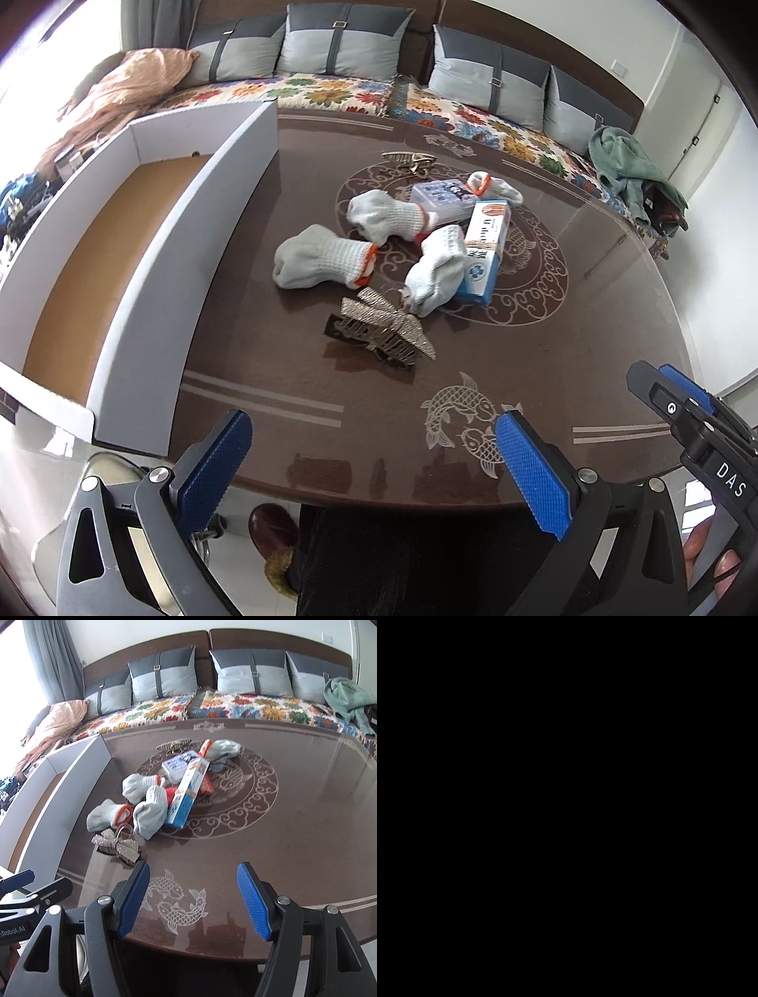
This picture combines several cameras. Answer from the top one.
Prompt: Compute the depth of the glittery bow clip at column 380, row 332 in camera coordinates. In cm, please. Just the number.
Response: 23.9

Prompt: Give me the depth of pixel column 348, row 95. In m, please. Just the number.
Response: 0.787

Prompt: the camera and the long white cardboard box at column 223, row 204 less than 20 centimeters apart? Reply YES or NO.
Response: NO.

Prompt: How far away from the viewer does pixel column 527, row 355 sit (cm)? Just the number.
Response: 29.7

